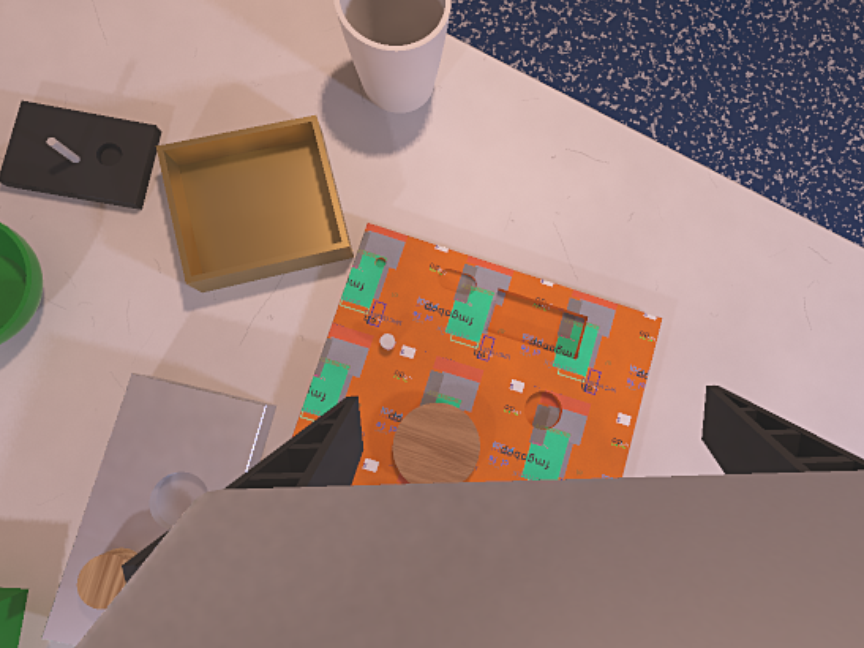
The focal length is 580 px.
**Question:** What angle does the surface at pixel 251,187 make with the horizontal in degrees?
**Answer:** 0 degrees

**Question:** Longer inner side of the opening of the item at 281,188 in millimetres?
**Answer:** 88 mm

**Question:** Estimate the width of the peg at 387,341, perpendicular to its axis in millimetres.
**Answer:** 9 mm

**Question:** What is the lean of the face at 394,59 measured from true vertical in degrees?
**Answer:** 3 degrees

